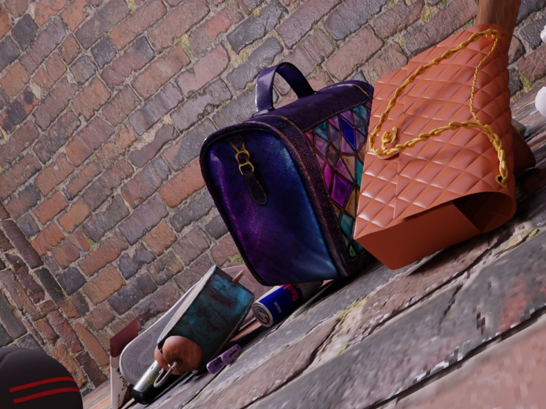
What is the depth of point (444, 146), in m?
0.427
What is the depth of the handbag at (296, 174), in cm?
68.1
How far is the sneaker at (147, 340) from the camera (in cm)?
90.0
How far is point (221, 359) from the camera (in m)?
0.637
